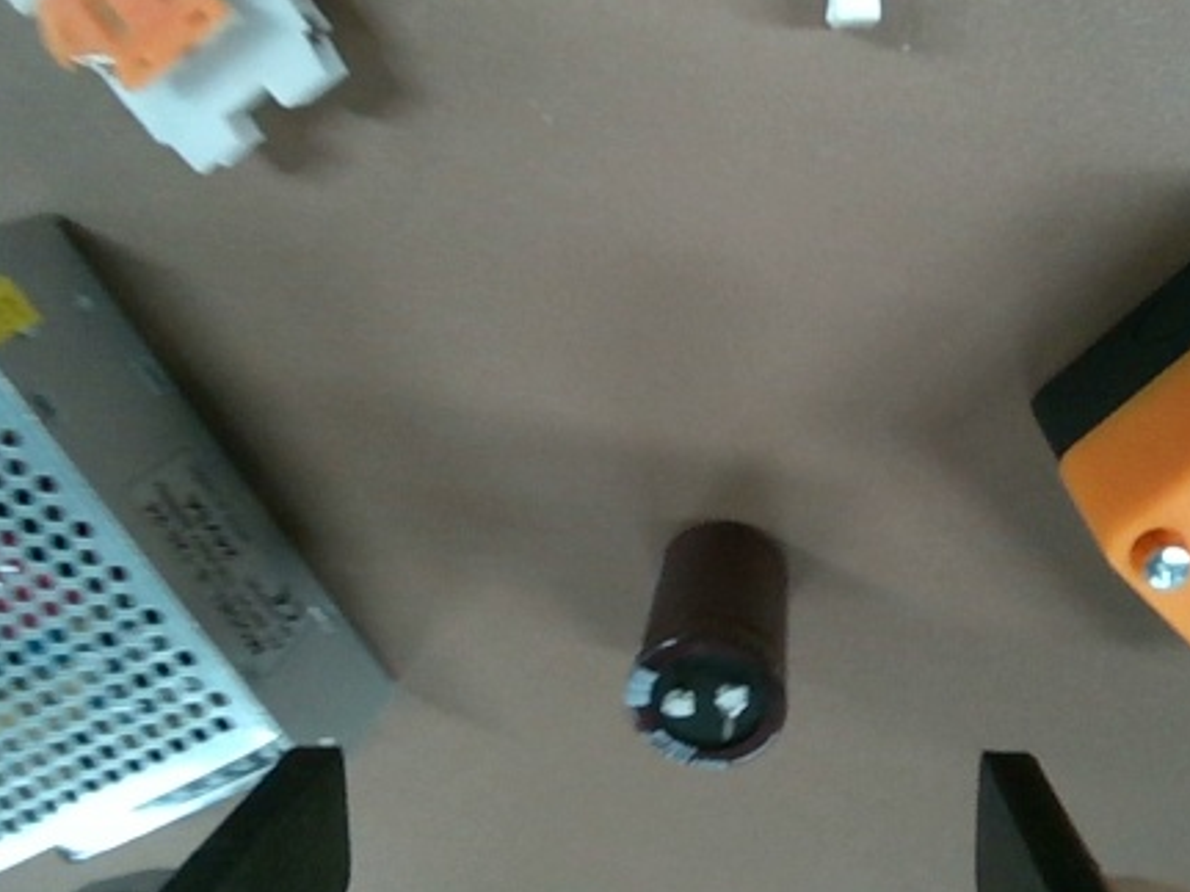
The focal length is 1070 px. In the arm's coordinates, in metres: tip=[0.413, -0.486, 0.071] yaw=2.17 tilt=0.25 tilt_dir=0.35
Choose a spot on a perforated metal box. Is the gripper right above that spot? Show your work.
Perforated metal box: at (31, 534)
Where the gripper would land: (682, 696)
Gap right in the picture: about -0.124 m
Gap up in the picture: about 0.026 m
Picture right, in the arm's axes = (cos(yaw), sin(yaw)) = (cos(2.17), sin(2.17)) = (-0.564, 0.826)
Picture up, in the arm's axes = (-sin(yaw), cos(yaw)) = (-0.826, -0.564)
Move = gap right * picture right + gap up * picture up = -0.124 * (-0.564, 0.826) + 0.026 * (-0.826, -0.564) = (0.048, -0.117) m
New position = tip + move = (0.413, -0.486) + (0.048, -0.117) = (0.461, -0.603) m
Length of the move = sqrt(0.048^2 + (-0.117)^2) = 0.126 m
Lined up (within 0.02 m)? 0.126 >= 0.02, so no
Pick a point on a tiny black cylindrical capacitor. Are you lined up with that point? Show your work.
Tiny black cylindrical capacitor: at (716, 642)
Where the gripper would land: (682, 696)
Gap right in the picture: about 0.006 m
Gap up in the picture: about 0.010 m
Picture right, in the arm's axes = (cos(yaw), sin(yaw)) = (cos(2.17), sin(2.17)) = (-0.564, 0.826)
Picture up, in the arm's axes = (-sin(yaw), cos(yaw)) = (-0.826, -0.564)
Move = gap right * picture right + gap up * picture up = 0.006 * (-0.564, 0.826) + 0.010 * (-0.826, -0.564) = (-0.012, -0.001) m
New position = tip + move = (0.413, -0.486) + (-0.012, -0.001) = (0.401, -0.487) m
Length of the move = sqrt((-0.012)^2 + (-0.001)^2) = 0.012 m
Lined up (within 0.02 m)? 0.012 < 0.02, so yes
